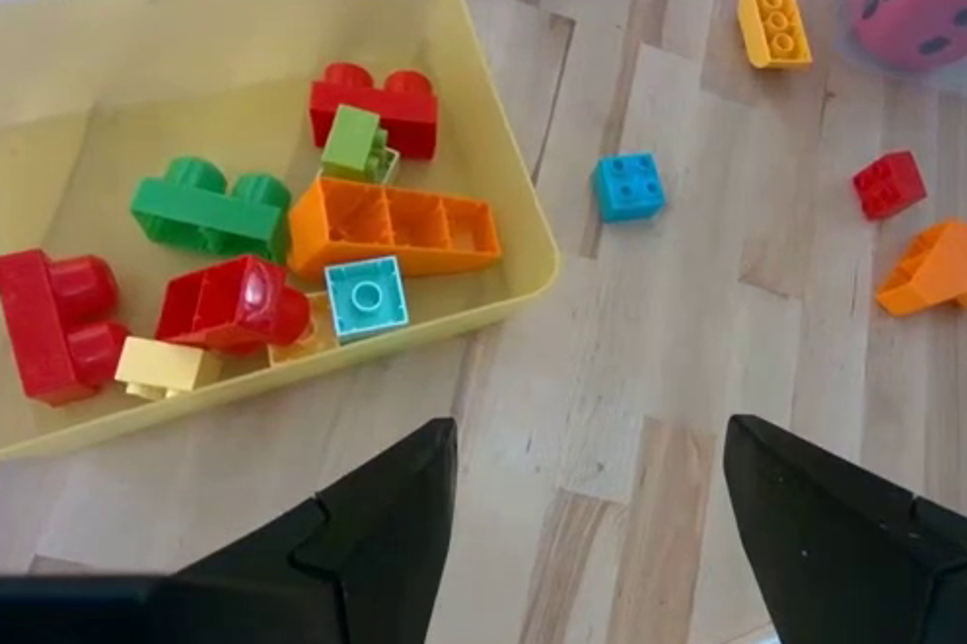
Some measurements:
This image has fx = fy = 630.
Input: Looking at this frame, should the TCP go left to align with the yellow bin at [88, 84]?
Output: Yes
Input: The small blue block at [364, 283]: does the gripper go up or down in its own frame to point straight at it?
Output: down
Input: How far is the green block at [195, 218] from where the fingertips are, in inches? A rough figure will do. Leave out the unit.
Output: 10
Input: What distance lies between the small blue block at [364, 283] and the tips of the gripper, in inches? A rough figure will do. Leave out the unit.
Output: 8
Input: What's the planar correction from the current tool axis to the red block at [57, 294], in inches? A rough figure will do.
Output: 9 left / 1 down
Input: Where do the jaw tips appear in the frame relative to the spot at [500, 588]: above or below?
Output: Above
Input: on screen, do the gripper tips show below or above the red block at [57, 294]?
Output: Below
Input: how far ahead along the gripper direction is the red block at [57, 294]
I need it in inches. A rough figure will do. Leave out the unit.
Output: 7
